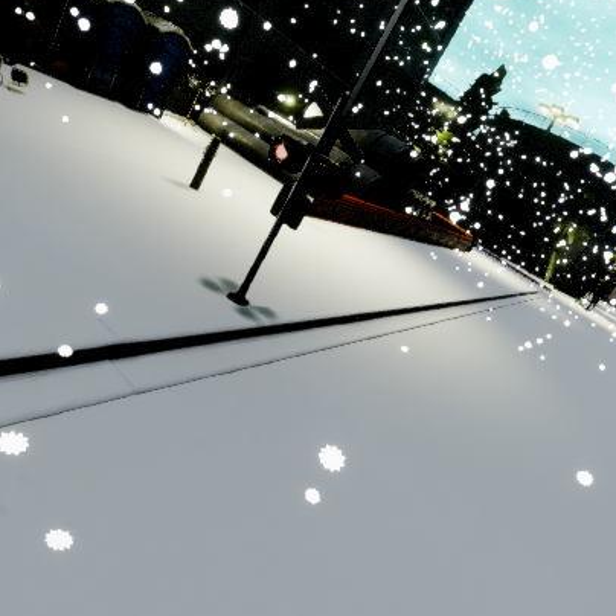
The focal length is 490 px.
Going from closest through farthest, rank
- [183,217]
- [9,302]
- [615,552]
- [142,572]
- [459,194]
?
[142,572]
[9,302]
[615,552]
[183,217]
[459,194]

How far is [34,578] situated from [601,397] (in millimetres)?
15072

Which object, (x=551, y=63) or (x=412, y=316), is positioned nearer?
(x=551, y=63)

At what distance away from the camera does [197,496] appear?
12.0 ft

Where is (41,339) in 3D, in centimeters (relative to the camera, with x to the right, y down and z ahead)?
(-203, 22, 379)

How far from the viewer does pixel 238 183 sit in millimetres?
13964

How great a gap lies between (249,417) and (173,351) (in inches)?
39.6

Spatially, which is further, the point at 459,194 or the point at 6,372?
the point at 459,194

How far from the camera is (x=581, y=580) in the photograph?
17.3 ft

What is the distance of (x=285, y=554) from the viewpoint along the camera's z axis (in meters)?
3.63

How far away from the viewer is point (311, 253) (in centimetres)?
1046

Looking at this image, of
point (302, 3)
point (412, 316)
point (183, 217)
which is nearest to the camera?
point (183, 217)

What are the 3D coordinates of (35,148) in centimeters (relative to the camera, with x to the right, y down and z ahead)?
(-423, -250, 750)

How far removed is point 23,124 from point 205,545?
337 inches

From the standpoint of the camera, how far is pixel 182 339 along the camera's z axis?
4.98 m

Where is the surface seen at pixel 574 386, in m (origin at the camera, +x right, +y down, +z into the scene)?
(7.30, 2.11, 13.45)

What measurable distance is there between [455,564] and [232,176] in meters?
12.4

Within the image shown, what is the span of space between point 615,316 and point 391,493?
70391mm

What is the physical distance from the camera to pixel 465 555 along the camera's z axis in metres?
4.64

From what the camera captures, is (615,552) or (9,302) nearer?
(9,302)

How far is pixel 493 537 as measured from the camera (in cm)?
514

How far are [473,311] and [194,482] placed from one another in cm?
1294

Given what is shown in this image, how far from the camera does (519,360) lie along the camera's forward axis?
12.8m
